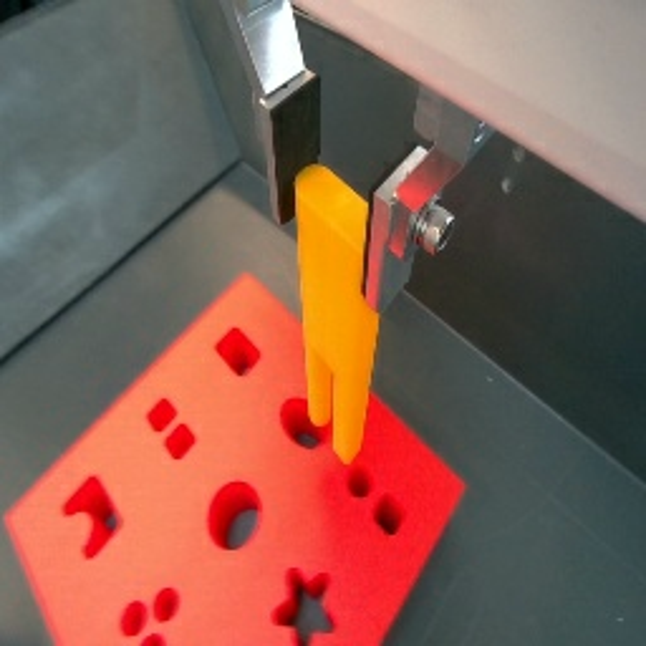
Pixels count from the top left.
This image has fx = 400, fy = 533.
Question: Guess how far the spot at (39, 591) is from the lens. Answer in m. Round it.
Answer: Approximately 0.25 m.

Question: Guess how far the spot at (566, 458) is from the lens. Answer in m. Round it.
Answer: Approximately 0.32 m.

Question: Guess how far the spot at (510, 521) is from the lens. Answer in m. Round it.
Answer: Approximately 0.30 m.

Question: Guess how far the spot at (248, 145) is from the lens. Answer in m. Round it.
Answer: Approximately 0.49 m.

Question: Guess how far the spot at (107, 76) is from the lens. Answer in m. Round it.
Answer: Approximately 0.45 m.

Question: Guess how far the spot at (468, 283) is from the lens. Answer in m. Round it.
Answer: Approximately 0.35 m.

